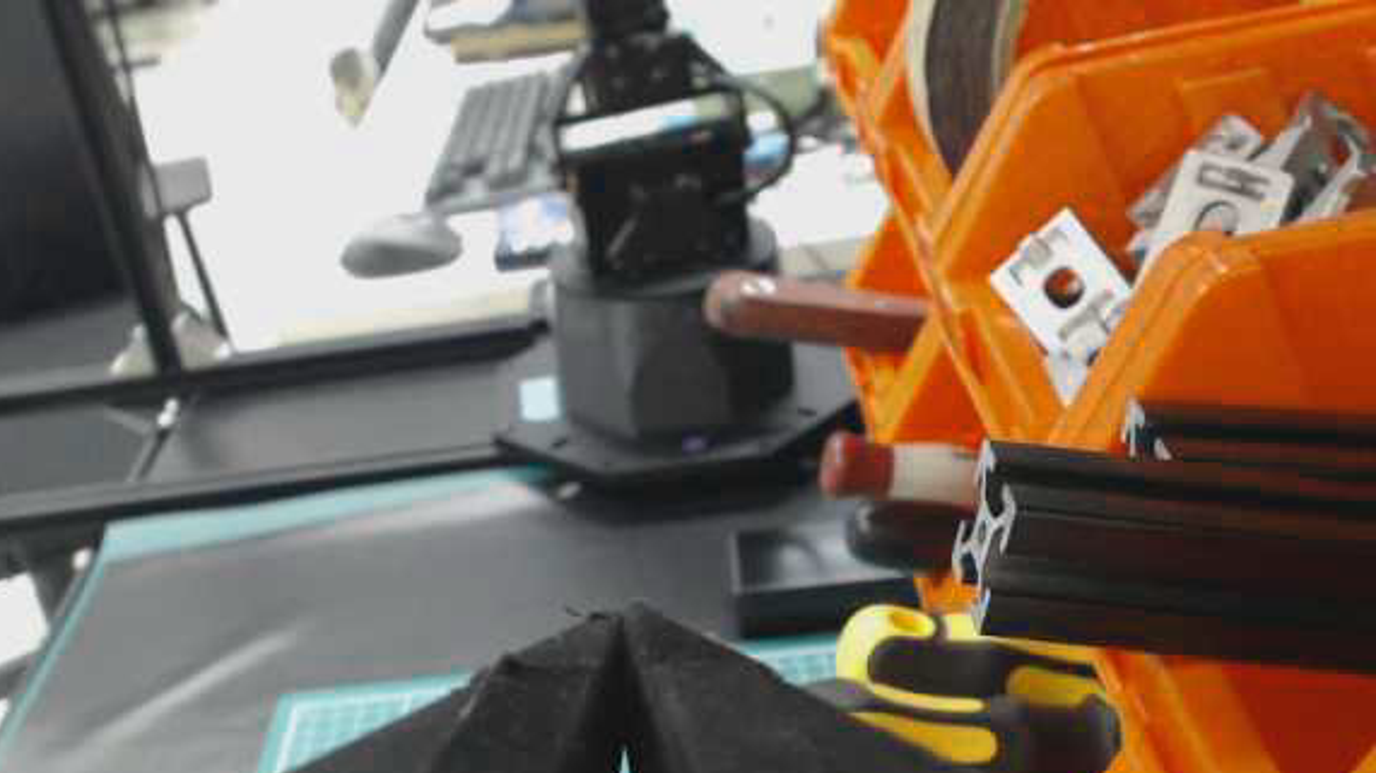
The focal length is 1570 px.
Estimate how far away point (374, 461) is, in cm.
78.2
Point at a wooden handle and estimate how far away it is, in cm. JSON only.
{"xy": [762, 307], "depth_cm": 48.1}
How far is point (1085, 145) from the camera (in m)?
0.301
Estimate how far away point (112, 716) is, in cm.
63.7
